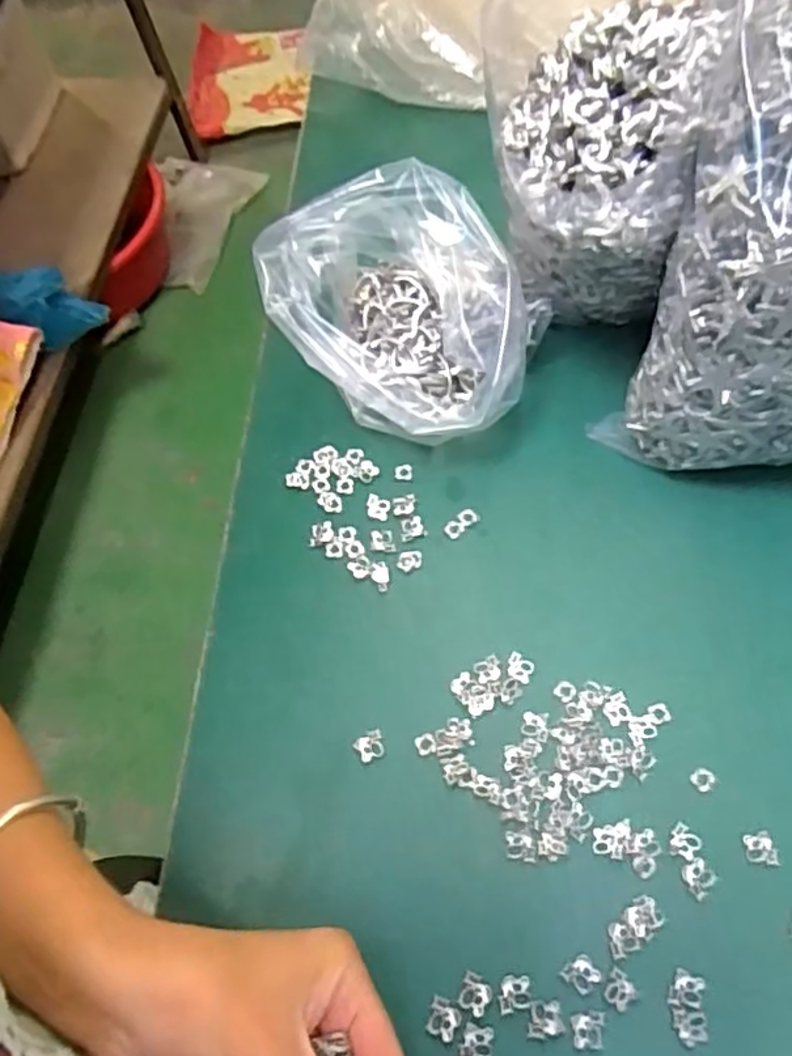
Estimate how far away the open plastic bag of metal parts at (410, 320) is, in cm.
44.8
